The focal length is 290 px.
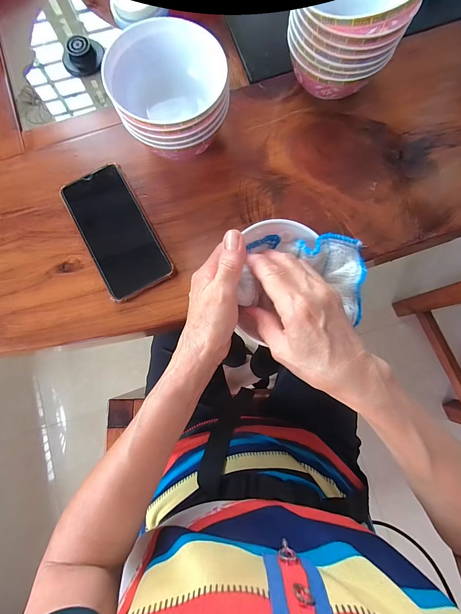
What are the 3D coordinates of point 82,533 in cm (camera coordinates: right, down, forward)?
(-12.1, 18.6, 23.5)

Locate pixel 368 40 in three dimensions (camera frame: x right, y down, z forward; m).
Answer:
(0.126, -0.244, 0.262)

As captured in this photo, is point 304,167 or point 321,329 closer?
point 321,329

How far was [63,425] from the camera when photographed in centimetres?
97.9

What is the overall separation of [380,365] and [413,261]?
95.8cm

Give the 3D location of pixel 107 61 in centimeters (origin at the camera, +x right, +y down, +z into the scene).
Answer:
(-11.6, -23.3, 27.1)

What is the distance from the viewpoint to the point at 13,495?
3.158 feet

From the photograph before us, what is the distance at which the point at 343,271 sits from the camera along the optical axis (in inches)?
10.37

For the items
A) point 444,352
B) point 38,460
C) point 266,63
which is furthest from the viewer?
point 38,460

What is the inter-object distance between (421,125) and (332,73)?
137 millimetres

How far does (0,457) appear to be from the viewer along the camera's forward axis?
0.982 m

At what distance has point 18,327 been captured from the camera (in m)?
0.308

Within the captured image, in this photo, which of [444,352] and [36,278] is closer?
[36,278]

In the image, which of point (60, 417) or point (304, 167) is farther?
point (60, 417)

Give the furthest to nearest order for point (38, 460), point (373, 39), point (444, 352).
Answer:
1. point (38, 460)
2. point (444, 352)
3. point (373, 39)

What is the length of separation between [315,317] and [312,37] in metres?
0.277

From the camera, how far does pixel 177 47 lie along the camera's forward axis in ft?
0.933

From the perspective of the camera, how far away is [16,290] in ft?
1.043

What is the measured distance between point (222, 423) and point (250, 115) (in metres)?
0.418

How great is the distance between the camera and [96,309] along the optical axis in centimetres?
31.5

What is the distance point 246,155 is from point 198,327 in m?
0.232

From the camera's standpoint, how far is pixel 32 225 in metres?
0.333

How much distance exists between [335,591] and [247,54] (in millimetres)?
554
